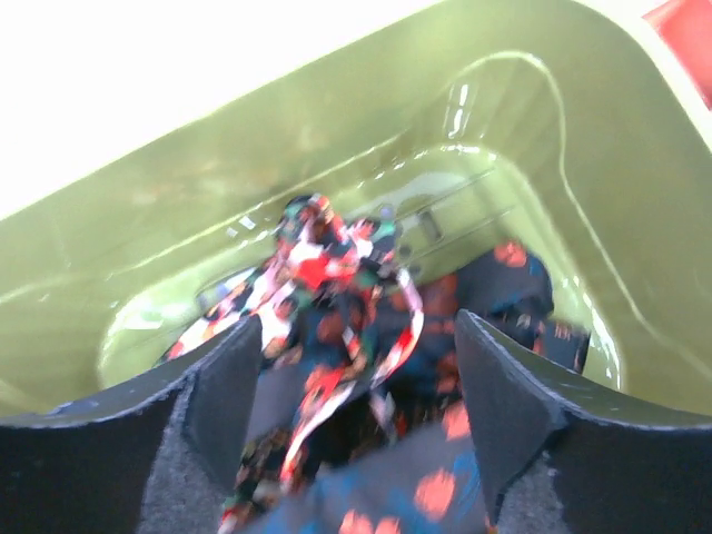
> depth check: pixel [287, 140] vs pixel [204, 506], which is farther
Pixel [287, 140].
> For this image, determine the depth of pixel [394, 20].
18.1cm.
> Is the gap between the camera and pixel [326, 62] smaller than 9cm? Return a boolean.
False
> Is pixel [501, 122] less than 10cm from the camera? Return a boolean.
False
